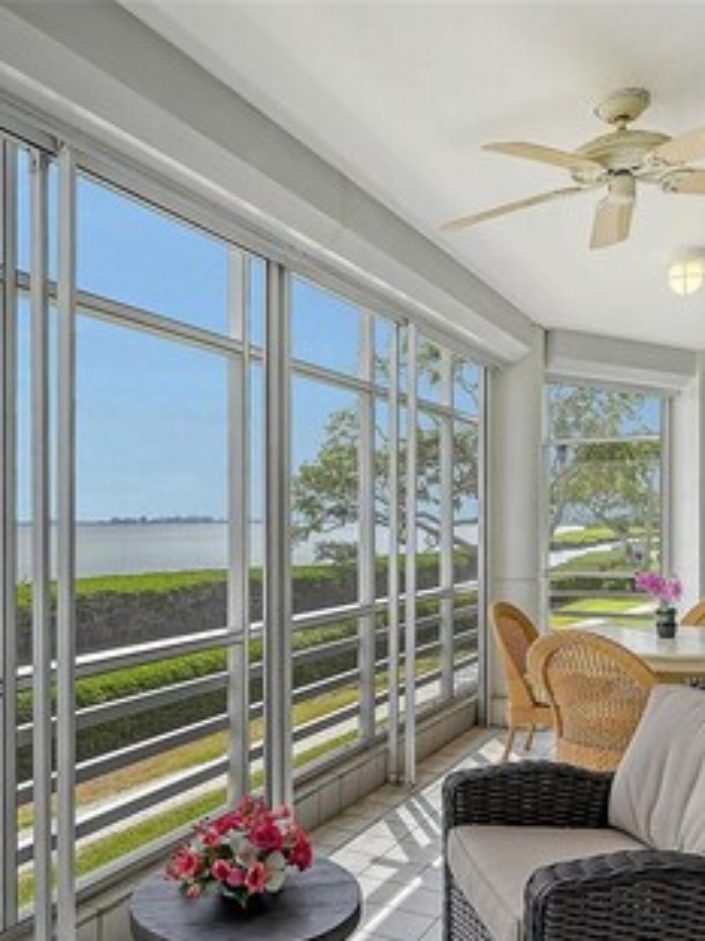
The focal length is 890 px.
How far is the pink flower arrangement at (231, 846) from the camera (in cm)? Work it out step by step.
Opposite edges: (187, 899), (291, 810)
Physical size ≈ 28.5 cm
Apparent size = √((291 - 187)² + (899 - 810)²) = 137 px
Depth = focal length · physical size / apparent size = 890 · 28.5 / 137 = 185.1 cm
